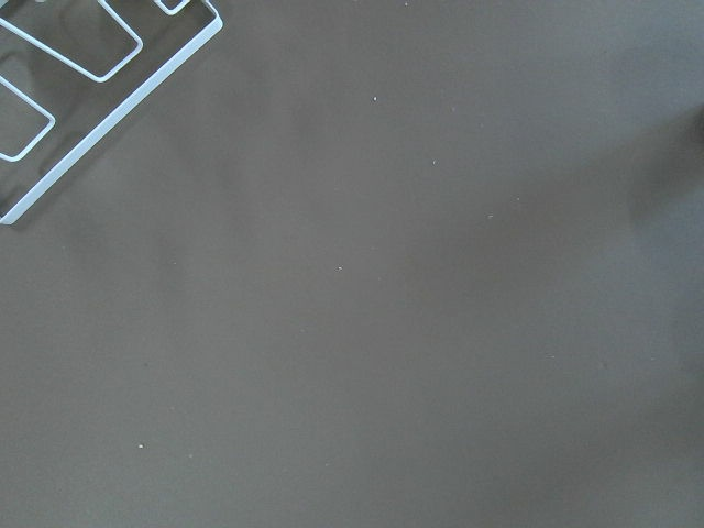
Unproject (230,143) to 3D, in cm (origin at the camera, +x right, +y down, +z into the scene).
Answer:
(-9.2, -9.3, 38.6)

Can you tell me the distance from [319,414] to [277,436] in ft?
0.116

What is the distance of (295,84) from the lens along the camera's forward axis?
15.26 inches

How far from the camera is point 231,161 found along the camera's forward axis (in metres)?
0.386

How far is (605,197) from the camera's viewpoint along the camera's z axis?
0.392m

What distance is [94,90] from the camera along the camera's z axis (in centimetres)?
38.3

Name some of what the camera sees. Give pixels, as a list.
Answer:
- wire rack [77, 89]

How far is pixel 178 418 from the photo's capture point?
1.257 ft

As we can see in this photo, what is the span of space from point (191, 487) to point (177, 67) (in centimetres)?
31.6

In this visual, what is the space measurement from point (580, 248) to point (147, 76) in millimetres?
352

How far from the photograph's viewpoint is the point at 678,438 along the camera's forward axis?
0.391 meters

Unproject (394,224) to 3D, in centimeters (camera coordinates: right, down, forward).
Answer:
(3.2, -3.2, 38.8)

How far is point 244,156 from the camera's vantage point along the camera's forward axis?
386mm

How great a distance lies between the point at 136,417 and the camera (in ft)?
1.255

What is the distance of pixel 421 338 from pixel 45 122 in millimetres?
326
